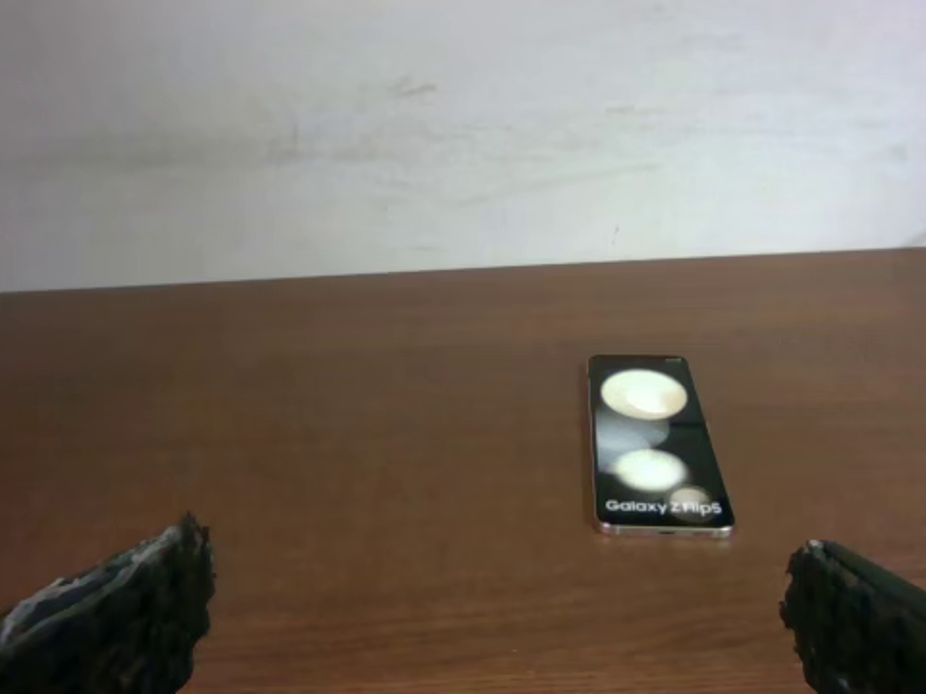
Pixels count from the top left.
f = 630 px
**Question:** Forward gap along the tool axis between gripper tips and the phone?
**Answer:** around 8.1 inches

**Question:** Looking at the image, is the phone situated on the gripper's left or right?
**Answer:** right

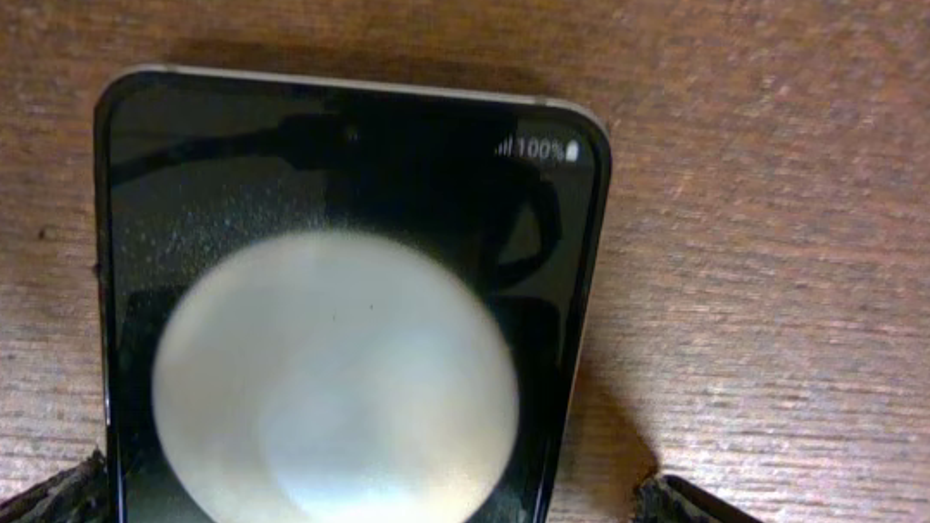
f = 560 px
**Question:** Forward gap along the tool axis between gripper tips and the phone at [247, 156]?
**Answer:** around 0.4 inches

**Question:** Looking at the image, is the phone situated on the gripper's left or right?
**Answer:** left

